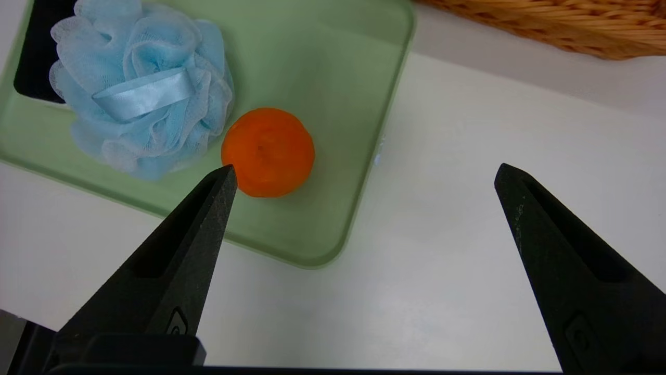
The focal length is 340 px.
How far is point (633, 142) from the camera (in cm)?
29.5
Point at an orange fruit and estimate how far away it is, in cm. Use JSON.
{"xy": [267, 145], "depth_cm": 24.8}
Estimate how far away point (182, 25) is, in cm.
24.6
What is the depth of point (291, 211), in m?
0.315
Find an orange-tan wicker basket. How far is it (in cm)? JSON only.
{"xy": [609, 29], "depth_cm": 22.1}
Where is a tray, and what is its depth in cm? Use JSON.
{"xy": [318, 51], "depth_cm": 32.3}
